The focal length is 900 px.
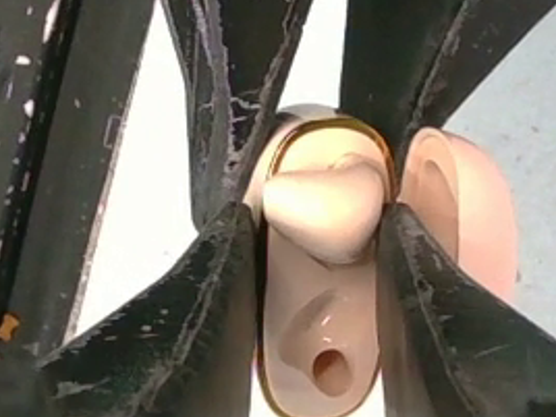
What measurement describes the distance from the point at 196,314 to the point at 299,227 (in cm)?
4.4

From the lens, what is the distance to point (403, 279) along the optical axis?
0.356 feet

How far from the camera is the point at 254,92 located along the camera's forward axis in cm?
13.6

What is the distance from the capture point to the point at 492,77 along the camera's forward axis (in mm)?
354

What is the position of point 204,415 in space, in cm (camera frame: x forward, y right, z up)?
(8.9, -0.7, -2.0)

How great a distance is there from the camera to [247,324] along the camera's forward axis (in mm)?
129

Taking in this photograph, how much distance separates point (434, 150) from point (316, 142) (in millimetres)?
19

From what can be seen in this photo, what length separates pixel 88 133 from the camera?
340 mm

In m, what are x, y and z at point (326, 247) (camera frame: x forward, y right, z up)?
(0.140, 0.008, -0.006)

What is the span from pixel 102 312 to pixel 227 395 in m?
0.250

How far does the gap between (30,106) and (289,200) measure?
21.8 cm

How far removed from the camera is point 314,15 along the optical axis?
0.341 metres

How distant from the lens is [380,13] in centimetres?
15.5

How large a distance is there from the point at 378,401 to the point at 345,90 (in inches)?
8.68

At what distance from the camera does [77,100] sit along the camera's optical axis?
33.8cm

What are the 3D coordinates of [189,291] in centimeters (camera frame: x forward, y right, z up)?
(10.5, -1.0, -0.9)

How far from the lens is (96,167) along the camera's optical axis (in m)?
0.343
